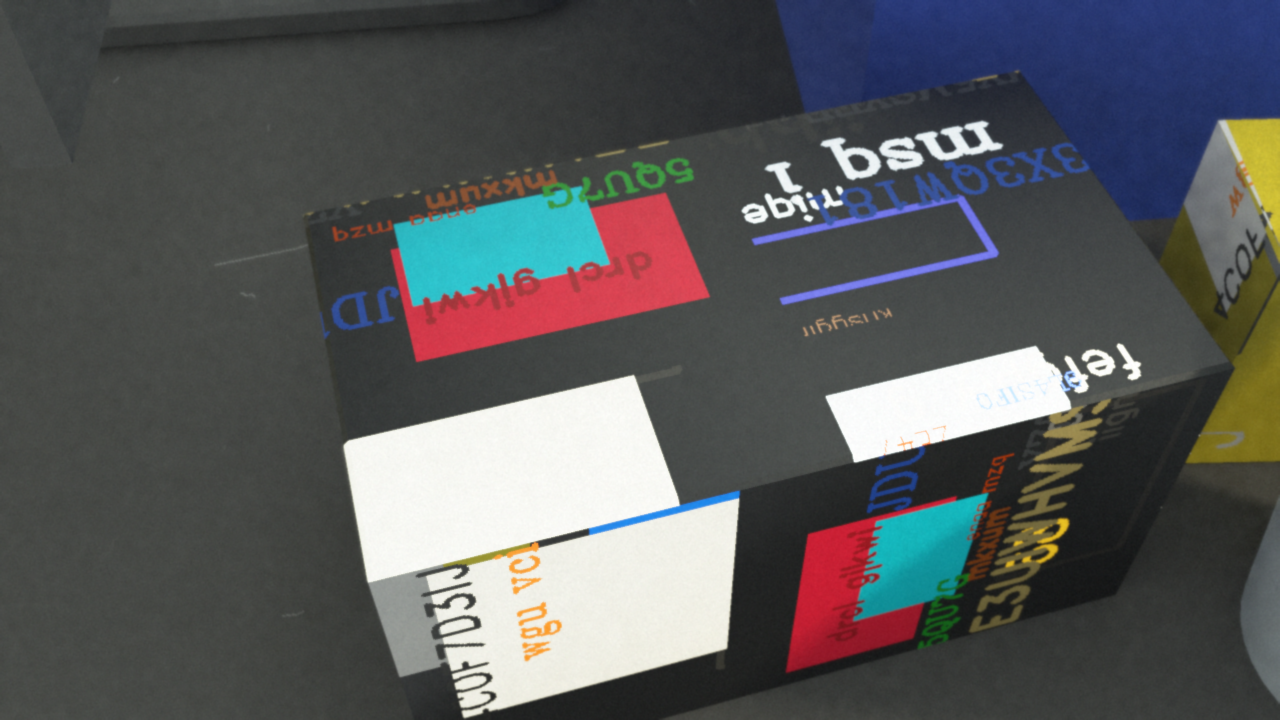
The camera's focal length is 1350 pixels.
Is the camera more than 8 centimetres away from the box at (751, 403)? Yes or no?
yes

When you look at this photo, can you tell me which of the two, point (49, 27) or point (1242, 327), is positioned farther away from the camera that took it?
point (1242, 327)

Tell me the distance from the camera to point (1264, 430). In cm, please. Just the number.
25.7

How much distance separates the camera from point (640, 115), in cm? Just the number.
33.4

What's the 3D distance point (1264, 430) to the box at (751, 403), in cm? Just the number.
12.3

